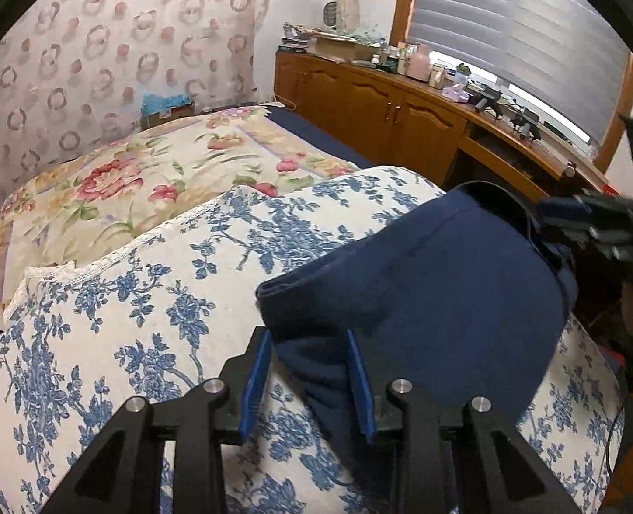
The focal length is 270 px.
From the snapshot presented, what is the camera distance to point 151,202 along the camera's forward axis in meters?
0.621

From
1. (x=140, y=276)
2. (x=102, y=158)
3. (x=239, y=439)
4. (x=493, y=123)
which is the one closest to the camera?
(x=239, y=439)

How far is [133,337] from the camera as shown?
13.6 centimetres

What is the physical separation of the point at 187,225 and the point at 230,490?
0.557 metres

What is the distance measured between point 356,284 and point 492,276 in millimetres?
93

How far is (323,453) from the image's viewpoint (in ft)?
0.360

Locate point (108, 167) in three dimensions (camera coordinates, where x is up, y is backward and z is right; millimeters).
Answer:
(339, -735, -762)

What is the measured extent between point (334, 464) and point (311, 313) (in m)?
0.080

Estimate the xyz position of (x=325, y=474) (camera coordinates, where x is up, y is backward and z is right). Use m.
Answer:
(-0.107, -0.102, 0.005)

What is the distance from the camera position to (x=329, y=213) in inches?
9.35

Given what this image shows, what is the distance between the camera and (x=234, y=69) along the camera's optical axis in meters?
1.488

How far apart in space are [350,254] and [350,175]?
16.2 cm

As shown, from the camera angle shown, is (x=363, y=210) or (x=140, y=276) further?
(x=363, y=210)

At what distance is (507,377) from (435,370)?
4.3cm

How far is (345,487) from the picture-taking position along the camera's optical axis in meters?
0.097

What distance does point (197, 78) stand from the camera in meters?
1.377

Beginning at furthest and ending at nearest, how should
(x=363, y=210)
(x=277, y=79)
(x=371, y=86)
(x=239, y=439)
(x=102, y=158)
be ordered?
(x=277, y=79), (x=371, y=86), (x=102, y=158), (x=363, y=210), (x=239, y=439)

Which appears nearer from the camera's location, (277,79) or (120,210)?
(120,210)

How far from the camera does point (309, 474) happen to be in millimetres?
102

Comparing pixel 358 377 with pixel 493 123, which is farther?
pixel 493 123

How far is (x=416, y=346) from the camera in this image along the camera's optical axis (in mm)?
120

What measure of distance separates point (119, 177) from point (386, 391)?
973 mm

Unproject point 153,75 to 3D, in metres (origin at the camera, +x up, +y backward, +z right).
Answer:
(1.163, -1.176, -1.017)
